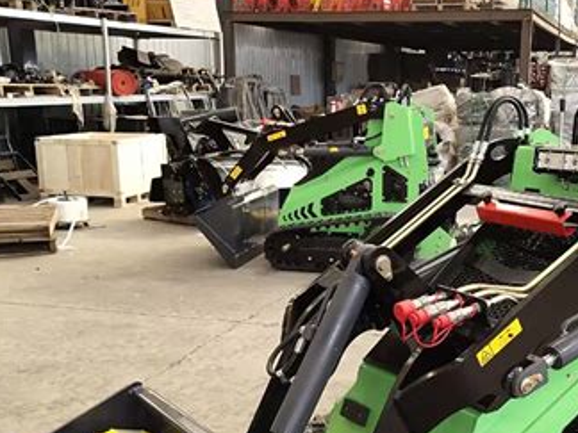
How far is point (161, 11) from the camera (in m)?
11.742
